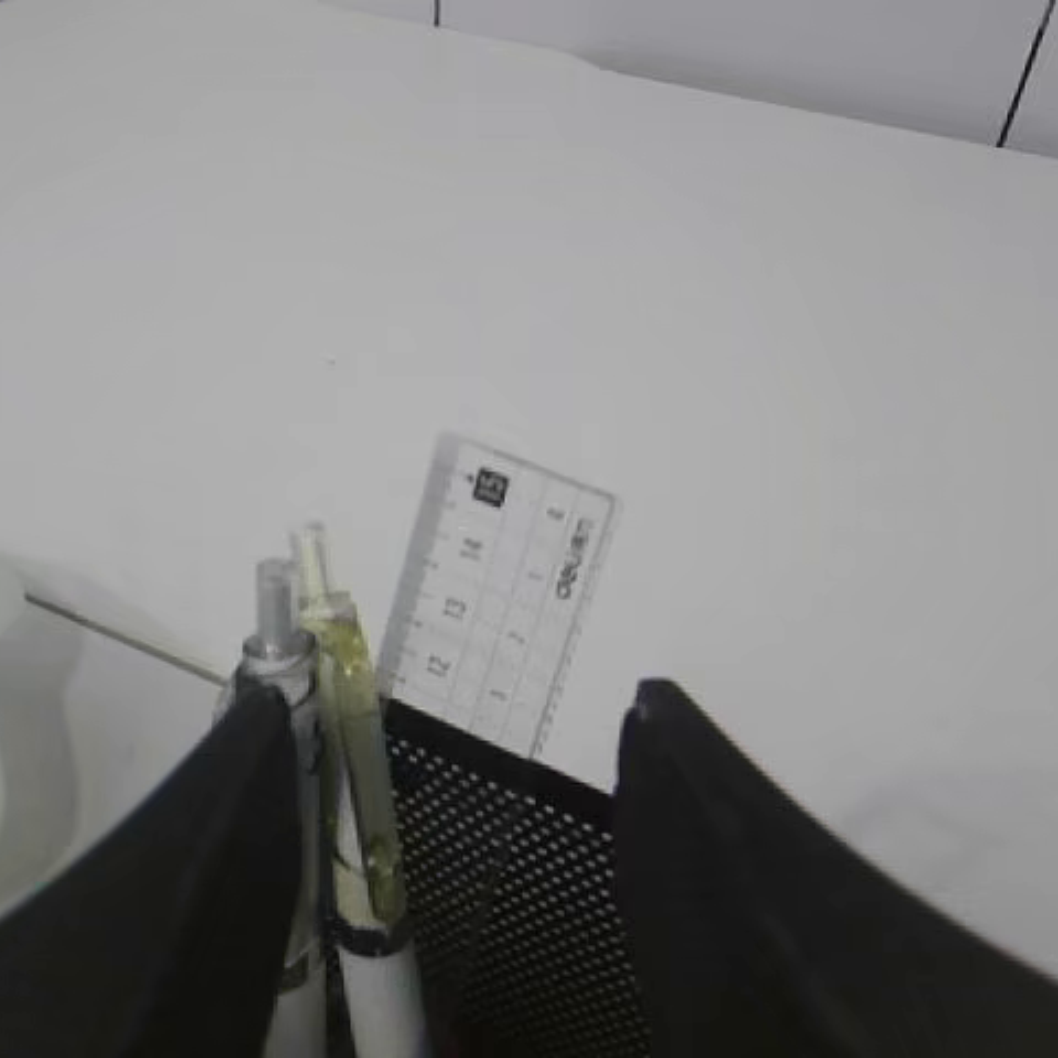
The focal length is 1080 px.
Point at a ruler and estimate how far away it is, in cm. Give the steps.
Location: (510, 538)
Endpoints: (403, 567), (577, 623)
Apparent size = √((577 − 403)² + (623 − 567)²) = 183 px
Actual size ≈ 2.8 cm
Distance = focal length × actual size ÷ apparent size = 1080 × 2.8 ÷ 183 = 16.5 cm
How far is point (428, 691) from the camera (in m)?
0.169
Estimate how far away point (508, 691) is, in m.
0.165
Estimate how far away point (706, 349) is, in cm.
46.8
